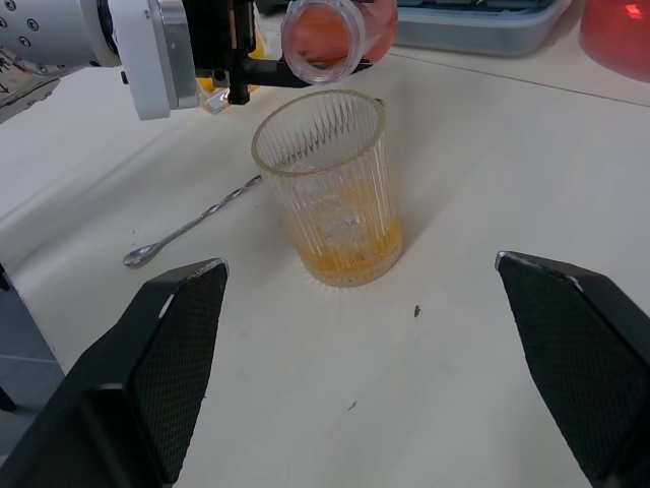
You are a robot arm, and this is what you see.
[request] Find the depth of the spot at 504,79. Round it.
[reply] 33 cm
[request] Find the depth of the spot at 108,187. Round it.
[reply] 37 cm
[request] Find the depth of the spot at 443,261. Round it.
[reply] 24 cm
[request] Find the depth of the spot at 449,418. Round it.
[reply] 18 cm
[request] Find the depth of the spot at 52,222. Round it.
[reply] 35 cm
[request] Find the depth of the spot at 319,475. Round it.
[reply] 18 cm
